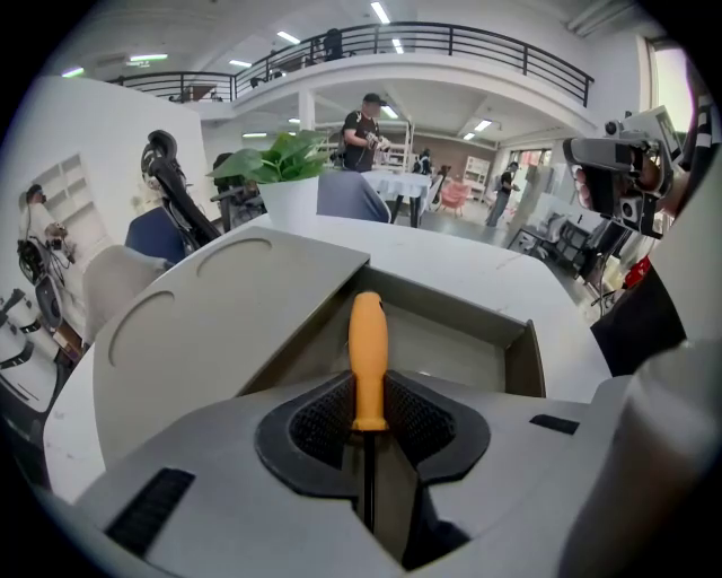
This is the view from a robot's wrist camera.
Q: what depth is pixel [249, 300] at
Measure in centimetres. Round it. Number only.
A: 11
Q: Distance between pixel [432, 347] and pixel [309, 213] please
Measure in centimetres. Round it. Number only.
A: 29
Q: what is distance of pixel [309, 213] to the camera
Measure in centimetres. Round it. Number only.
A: 29
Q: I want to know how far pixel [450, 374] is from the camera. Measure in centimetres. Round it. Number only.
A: 11
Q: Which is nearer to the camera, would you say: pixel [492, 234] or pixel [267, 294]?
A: pixel [267, 294]
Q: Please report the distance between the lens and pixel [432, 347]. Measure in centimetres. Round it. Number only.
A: 13
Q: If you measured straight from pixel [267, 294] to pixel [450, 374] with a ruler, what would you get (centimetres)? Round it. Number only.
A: 15
